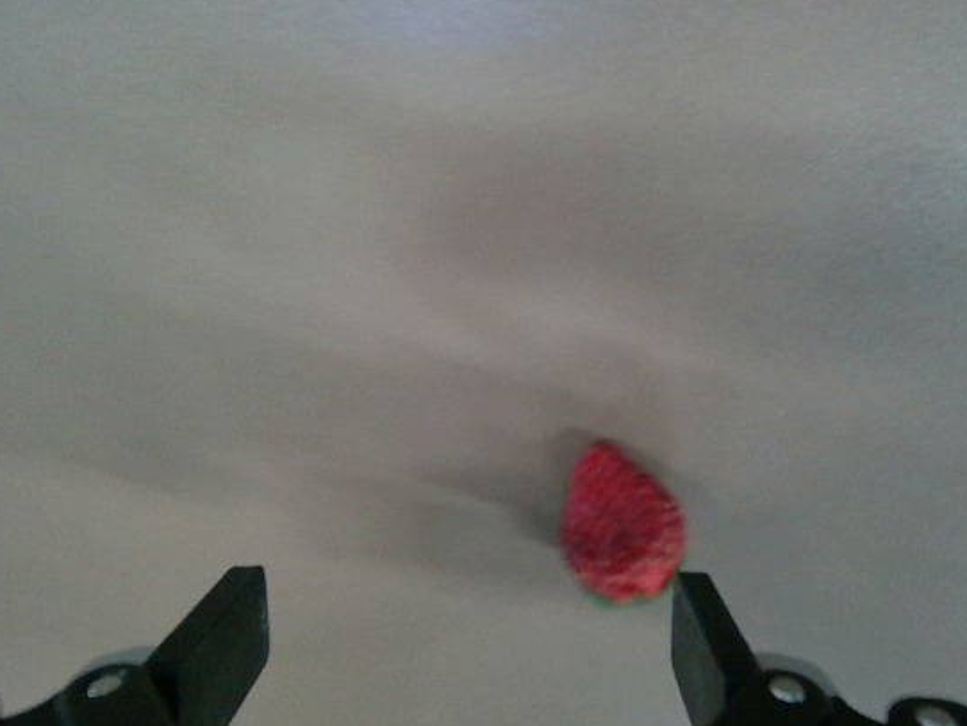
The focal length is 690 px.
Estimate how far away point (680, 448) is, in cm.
18.0
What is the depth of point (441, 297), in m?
0.167
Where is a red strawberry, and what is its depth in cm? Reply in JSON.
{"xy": [621, 525], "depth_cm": 16.3}
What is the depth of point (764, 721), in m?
0.097
